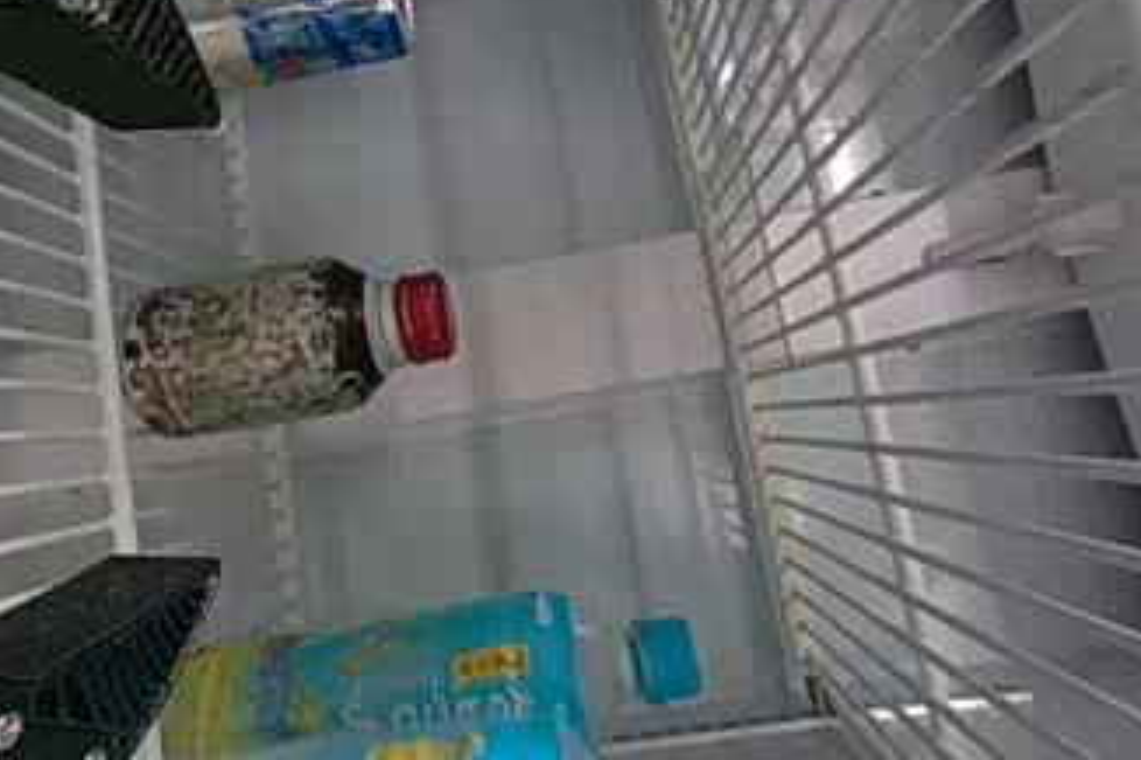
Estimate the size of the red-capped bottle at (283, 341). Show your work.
Actual size ≈ 12.9 cm
Edge pixels: (125, 368), (453, 313)
Apparent size = √((453 - 125)² + (368 - 313)²) = 333 px
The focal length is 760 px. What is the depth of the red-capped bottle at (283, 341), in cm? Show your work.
Depth = focal length · actual size / apparent size = 760 · 12.9 / 333 = 29.4 cm
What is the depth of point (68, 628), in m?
0.127
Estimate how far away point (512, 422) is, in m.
0.474
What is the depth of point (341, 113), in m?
0.496
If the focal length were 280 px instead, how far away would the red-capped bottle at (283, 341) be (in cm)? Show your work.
Depth = focal length · actual size / apparent size = 280 · 12.9 / 333 = 10.8 cm
